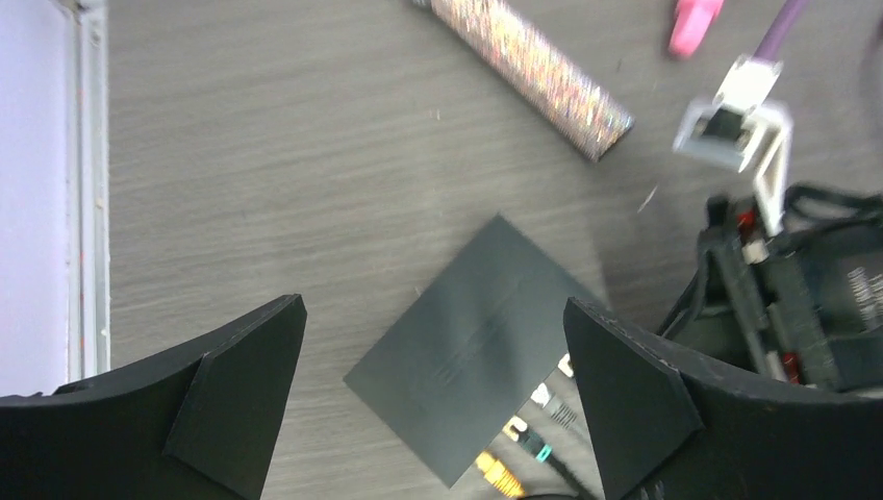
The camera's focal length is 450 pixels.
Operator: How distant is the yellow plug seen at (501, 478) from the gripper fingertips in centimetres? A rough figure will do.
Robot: 20 cm
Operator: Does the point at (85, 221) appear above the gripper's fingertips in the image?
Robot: yes
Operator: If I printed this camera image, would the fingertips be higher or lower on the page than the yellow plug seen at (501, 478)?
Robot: higher
